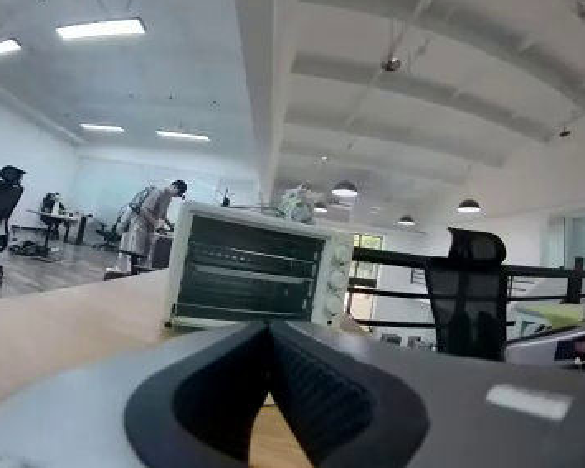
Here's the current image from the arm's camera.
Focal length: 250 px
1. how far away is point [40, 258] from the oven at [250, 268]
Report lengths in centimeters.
448.3cm or so.
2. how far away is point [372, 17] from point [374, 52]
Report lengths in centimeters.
69.4cm or so.
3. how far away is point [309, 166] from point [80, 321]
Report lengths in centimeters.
680.5cm or so.
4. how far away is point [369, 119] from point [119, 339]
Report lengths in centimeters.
582.9cm or so.
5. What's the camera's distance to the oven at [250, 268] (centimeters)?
The depth is 55.9cm.
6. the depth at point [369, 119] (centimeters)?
Roughly 511.3cm.
